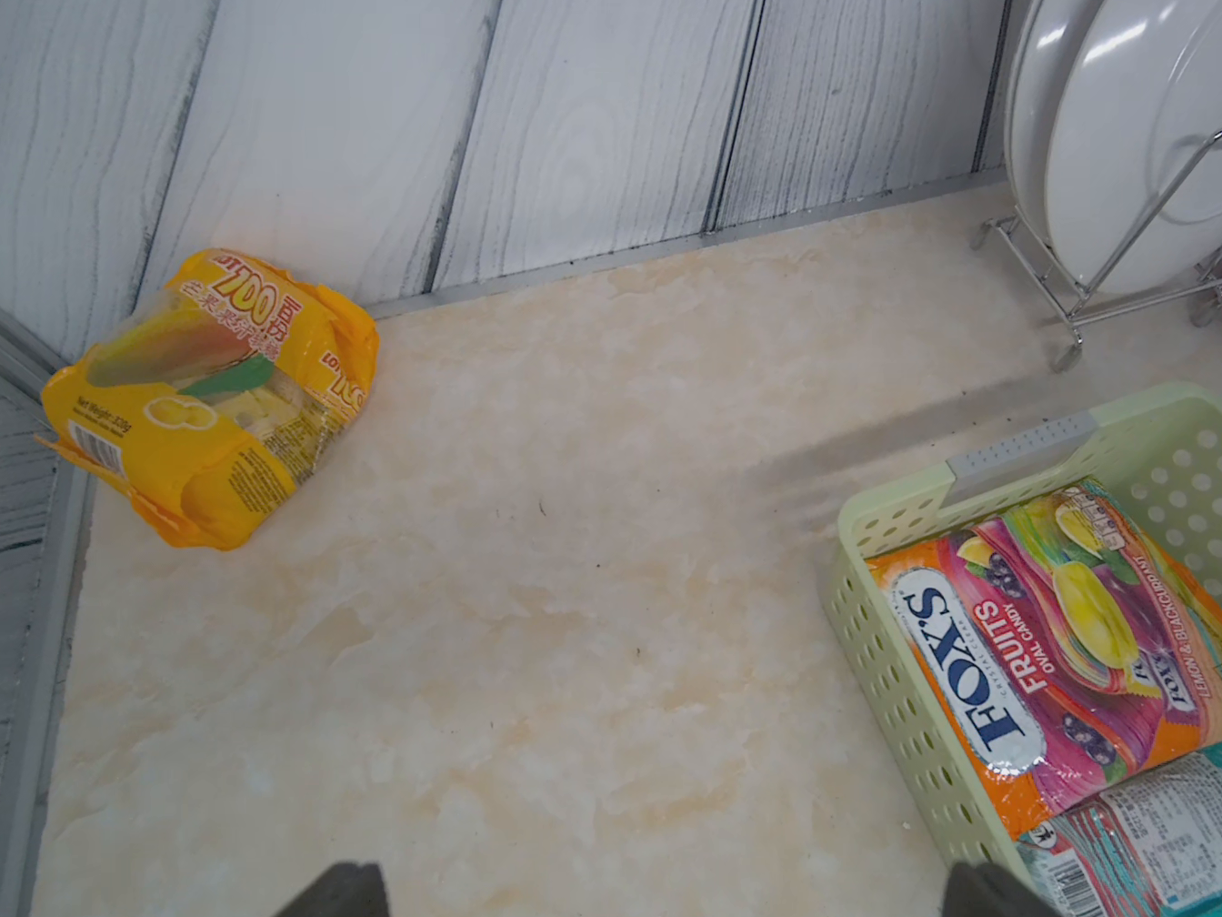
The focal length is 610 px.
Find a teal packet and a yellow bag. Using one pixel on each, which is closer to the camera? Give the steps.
Teal packet: pixel (1203, 825), depth ~ 26.9 cm
Yellow bag: pixel (203, 408), depth ~ 35.3 cm
Depths: 26.9 < 35.3
Answer: teal packet
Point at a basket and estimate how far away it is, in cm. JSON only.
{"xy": [1179, 468], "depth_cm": 31.9}
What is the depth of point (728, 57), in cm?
39.7
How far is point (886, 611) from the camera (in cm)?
26.1
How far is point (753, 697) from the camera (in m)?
0.329
